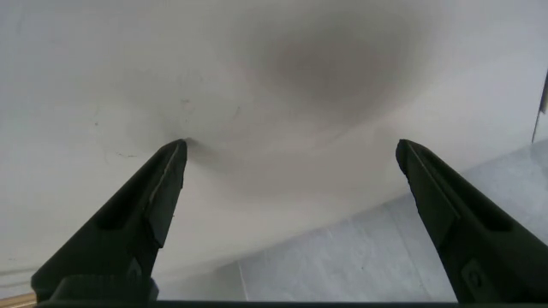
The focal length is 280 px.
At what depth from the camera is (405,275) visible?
62.4 cm

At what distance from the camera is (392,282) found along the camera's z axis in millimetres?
641

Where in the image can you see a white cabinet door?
(282,77)

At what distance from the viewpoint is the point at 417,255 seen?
609 mm

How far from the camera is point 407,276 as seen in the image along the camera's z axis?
0.622 metres
